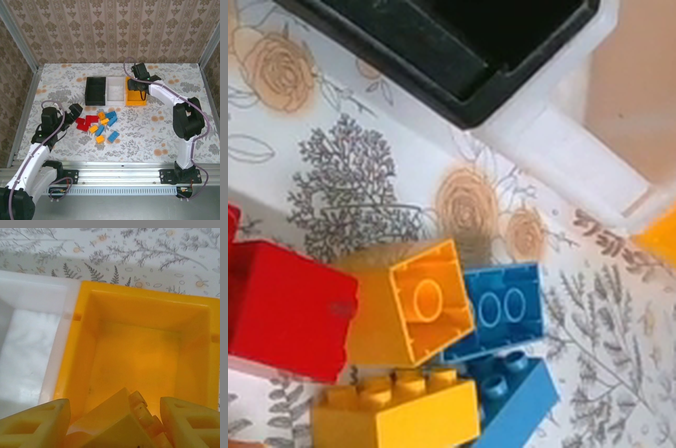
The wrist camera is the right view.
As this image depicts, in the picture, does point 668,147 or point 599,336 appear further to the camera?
point 599,336

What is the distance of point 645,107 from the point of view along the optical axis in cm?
39.9

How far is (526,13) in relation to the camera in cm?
29.9

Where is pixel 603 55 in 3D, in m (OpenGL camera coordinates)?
(0.081, 0.090, -0.428)

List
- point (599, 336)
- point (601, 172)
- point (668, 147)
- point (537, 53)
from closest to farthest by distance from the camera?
point (537, 53), point (601, 172), point (668, 147), point (599, 336)

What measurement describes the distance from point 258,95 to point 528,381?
0.476 feet

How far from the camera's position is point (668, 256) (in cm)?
41.6

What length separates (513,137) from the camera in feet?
1.03

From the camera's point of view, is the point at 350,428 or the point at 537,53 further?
the point at 537,53

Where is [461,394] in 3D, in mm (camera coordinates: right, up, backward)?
(3, -57, -285)

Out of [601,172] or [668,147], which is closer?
[601,172]

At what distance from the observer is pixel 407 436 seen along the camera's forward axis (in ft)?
0.87

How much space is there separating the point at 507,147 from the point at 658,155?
0.10 meters

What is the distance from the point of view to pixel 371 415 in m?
0.26

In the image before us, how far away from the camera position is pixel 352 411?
26.2cm

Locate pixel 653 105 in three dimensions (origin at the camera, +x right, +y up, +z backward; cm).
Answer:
(10.0, 5.9, -39.6)

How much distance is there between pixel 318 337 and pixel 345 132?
0.09 metres

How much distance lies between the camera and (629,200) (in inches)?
14.65

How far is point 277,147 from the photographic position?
272mm

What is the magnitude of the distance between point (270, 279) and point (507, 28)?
13.6 centimetres

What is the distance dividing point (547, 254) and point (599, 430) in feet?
0.30

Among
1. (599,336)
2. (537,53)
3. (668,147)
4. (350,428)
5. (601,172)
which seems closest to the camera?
(350,428)

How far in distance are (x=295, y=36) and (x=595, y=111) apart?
0.616 feet
